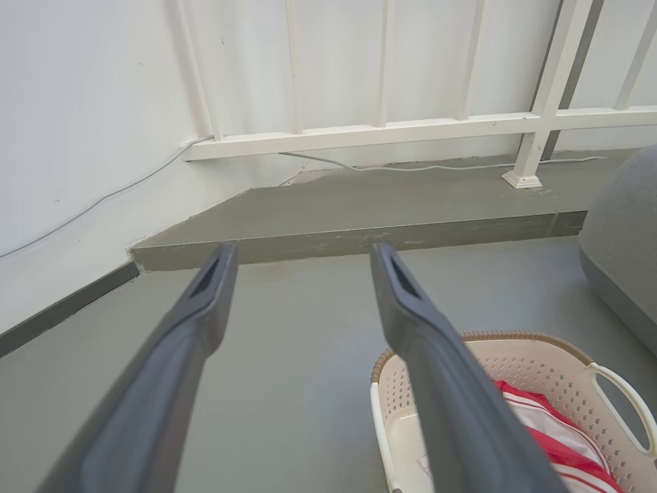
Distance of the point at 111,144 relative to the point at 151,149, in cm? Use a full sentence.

distance from the point at 151,149 to the point at 111,144 is roughly 8.2 cm

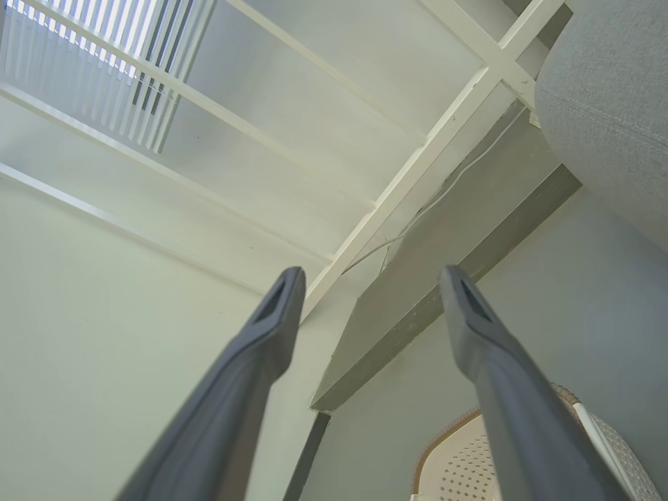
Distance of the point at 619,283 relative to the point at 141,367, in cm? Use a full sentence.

distance from the point at 141,367 to the point at 619,283 is roughly 102.8 cm

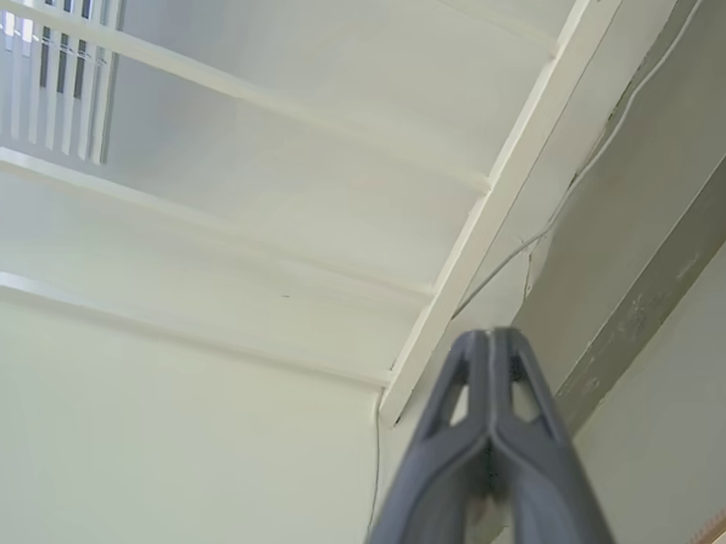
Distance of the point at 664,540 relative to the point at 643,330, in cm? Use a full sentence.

distance from the point at 643,330 to the point at 664,540 is roughly 25.5 cm

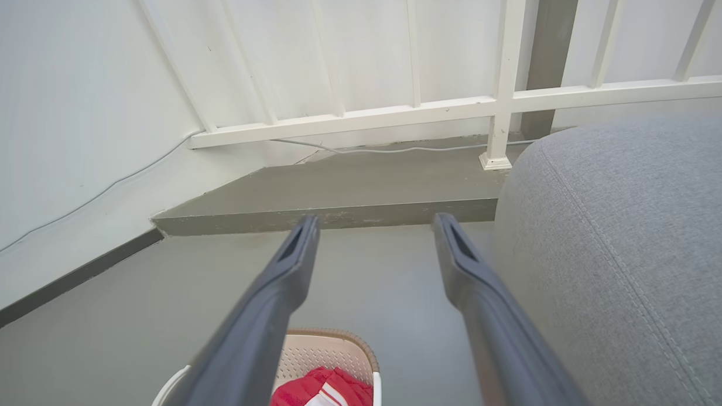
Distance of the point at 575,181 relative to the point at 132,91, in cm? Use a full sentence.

distance from the point at 132,91 to the point at 575,181 is roughly 92.3 cm

